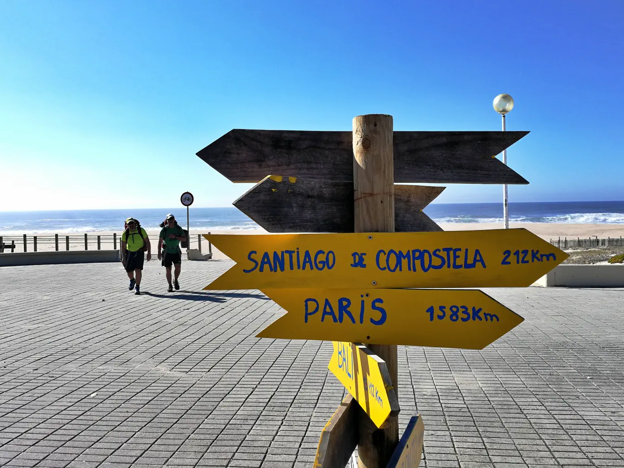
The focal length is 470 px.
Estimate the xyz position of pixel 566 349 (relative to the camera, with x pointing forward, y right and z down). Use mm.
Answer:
(5904, 3192, 1454)

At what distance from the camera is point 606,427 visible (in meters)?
3.70

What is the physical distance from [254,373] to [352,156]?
3.61 metres

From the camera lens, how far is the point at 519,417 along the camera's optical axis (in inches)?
154

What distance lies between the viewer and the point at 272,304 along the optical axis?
30.8 ft

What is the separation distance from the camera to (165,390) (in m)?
4.62

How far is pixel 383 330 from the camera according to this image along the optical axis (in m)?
1.91

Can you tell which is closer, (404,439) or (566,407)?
(404,439)

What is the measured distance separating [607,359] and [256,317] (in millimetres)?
5057

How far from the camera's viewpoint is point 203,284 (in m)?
12.1

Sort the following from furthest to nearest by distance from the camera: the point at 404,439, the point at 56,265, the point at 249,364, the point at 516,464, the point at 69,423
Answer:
the point at 56,265 → the point at 249,364 → the point at 69,423 → the point at 516,464 → the point at 404,439

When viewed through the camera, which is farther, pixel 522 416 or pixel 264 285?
pixel 522 416

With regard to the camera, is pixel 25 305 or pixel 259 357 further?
pixel 25 305

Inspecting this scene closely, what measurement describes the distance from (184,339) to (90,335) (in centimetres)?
143

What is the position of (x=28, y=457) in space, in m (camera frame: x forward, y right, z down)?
(3.32, -1.97, 1.55)

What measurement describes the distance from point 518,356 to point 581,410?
1.69 meters

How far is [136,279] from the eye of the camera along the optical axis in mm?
10707

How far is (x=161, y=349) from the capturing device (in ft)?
20.0

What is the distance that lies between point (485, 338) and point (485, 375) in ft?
11.5

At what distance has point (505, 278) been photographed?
1890mm

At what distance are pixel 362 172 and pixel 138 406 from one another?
132 inches

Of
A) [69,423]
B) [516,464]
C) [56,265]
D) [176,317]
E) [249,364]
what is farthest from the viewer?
[56,265]

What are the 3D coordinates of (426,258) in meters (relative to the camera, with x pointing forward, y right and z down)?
(1.90, 0.46, 0.10)
